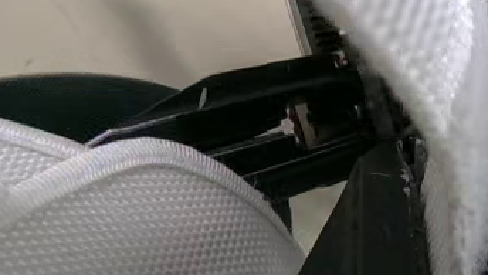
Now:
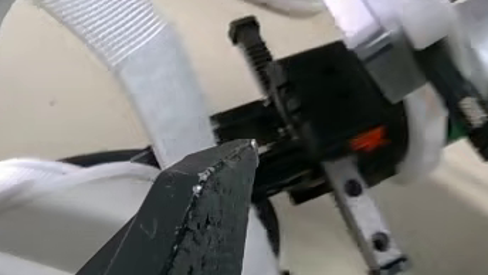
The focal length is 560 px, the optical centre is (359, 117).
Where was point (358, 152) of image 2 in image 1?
moved
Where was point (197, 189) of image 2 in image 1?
on the gripper
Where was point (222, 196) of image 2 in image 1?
on the gripper
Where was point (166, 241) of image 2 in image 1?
on the gripper
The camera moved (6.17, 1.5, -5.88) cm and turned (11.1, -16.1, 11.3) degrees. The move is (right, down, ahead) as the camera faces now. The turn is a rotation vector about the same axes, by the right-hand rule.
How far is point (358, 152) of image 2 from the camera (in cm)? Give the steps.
In image 1: it moved, so can't triangulate
Estimated depth ≈ 19.4 cm
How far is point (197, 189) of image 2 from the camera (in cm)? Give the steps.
In image 1: it moves with the camera, so can't triangulate
Estimated depth ≈ 7.4 cm
